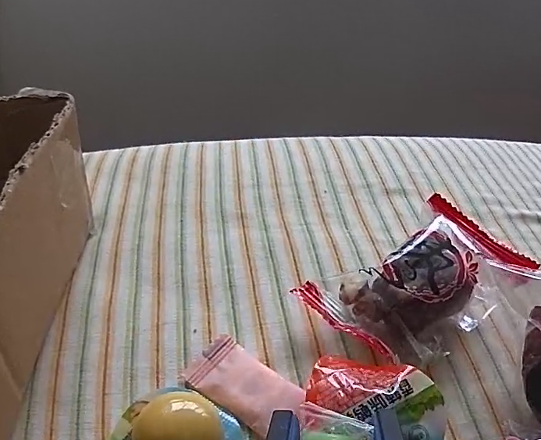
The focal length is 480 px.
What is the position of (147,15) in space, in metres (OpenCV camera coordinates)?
(-0.174, -0.286, 0.611)

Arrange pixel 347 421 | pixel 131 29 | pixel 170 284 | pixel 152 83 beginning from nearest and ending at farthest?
pixel 347 421
pixel 170 284
pixel 131 29
pixel 152 83

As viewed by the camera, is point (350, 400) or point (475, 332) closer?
point (350, 400)

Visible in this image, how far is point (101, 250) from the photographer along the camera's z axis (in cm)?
20.3

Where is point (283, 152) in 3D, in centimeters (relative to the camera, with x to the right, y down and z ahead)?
(0.7, -3.8, 27.4)

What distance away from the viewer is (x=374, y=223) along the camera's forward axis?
227 millimetres

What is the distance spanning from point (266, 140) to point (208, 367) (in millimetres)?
166

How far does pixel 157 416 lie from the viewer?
4.87 inches

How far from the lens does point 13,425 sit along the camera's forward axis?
0.131m

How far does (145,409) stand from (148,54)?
0.609 m

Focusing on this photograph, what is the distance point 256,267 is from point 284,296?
0.065ft

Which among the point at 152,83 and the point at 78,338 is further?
the point at 152,83

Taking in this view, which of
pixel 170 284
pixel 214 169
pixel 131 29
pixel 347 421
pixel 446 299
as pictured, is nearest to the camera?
pixel 347 421

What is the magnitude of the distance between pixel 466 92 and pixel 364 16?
234mm

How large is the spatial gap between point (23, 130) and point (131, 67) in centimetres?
50.1

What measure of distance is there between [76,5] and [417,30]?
1.621ft

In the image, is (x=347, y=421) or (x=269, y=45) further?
(x=269, y=45)

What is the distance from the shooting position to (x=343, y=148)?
28.3 cm

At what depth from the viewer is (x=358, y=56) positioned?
69.3 centimetres

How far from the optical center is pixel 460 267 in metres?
0.164

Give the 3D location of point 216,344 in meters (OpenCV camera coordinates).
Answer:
(-0.019, 0.042, 0.162)

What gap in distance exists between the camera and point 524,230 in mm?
233

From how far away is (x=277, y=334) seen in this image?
17.1 centimetres
